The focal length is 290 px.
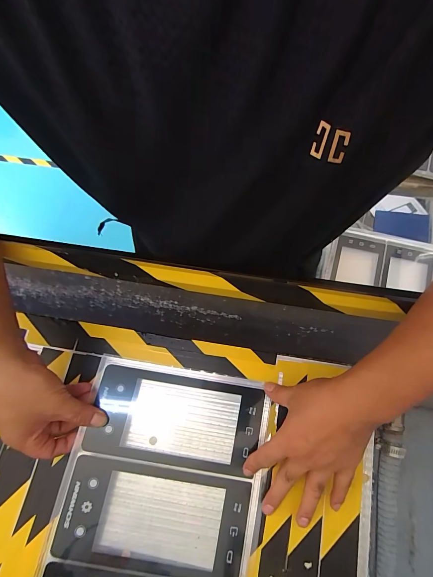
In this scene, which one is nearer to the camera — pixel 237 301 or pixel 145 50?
pixel 145 50

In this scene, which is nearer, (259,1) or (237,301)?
(259,1)

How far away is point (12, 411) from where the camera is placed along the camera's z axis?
28.7 cm

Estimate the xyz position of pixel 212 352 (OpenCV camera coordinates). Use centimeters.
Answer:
(-0.2, 8.9, 36.8)

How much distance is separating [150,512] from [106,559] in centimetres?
6.1

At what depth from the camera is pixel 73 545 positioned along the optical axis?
0.281 meters

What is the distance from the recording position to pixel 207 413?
1.096 feet

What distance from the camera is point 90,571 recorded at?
0.271m

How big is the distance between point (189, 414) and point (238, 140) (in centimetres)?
28.6

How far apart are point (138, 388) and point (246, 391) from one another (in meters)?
0.136

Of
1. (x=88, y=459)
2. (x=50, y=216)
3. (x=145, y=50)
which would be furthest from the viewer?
(x=50, y=216)

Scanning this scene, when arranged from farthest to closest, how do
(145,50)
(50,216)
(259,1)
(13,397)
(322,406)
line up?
1. (50,216)
2. (13,397)
3. (322,406)
4. (145,50)
5. (259,1)

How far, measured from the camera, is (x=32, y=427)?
0.962ft

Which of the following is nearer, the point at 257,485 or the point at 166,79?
the point at 166,79

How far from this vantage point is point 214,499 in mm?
289

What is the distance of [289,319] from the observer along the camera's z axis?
34.9 cm

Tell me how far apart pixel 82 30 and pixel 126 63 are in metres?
0.024

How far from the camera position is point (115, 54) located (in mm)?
208

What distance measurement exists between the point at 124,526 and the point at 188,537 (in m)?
0.073

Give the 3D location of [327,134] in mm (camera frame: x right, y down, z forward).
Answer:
(75, -96, 202)

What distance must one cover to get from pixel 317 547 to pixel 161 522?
17.4 centimetres

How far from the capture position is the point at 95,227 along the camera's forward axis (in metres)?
0.665

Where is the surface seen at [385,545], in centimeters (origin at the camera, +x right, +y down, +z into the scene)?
(20.4, 31.2, 27.4)
